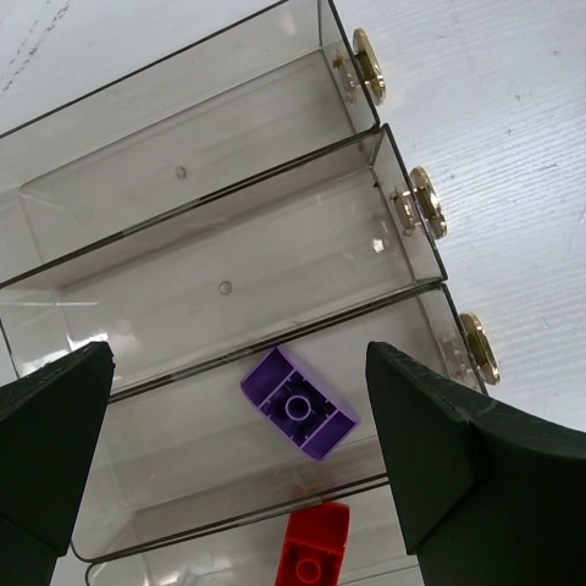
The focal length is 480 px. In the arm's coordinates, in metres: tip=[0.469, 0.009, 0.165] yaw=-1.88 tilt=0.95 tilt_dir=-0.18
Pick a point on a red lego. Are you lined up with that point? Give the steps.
Red lego: pixel (316, 534)
Going straight down, the gripper lands at: (274, 341)
Offset right in the picture ≈ 0.019 m
Offset up in the picture ≈ -0.103 m
Picture right, in the arm's axes = (cos(yaw), sin(yaw)) = (cos(-1.88), sin(-1.88)) = (-0.304, -0.953)
Picture up, in the arm's axes = (-sin(yaw), cos(yaw)) = (0.953, -0.304)
Move = offset right × picture right + offset up × picture up = 0.019 × (-0.304, -0.953) + (-0.103) × (0.953, -0.304) = (-0.104, 0.013) m
Goal = tip + move = (0.469, 0.009) + (-0.104, 0.013) = (0.365, 0.022) m
Distance to move = √((-0.104)² + 0.013²) = 0.105 m
Lined up (within 0.02 m)? 0.105 ≥ 0.02, so no
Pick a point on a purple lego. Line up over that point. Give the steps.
Purple lego: pixel (297, 403)
Going straight down, the gripper lands at: (274, 341)
Offset right in the picture ≈ 0.009 m
Offset up in the picture ≈ -0.034 m
Picture right, in the arm's axes = (cos(yaw), sin(yaw)) = (cos(-1.88), sin(-1.88)) = (-0.304, -0.953)
Picture up, in the arm's axes = (-sin(yaw), cos(yaw)) = (0.953, -0.304)
Move = offset right × picture right + offset up × picture up = 0.009 × (-0.304, -0.953) + (-0.034) × (0.953, -0.304) = (-0.035, 0.002) m
Goal = tip + move = (0.469, 0.009) + (-0.035, 0.002) = (0.434, 0.011) m
Distance to move = √((-0.035)² + 0.002²) = 0.035 m
Lined up before the move (within 0.02 m)? 0.035 ≥ 0.02, so no
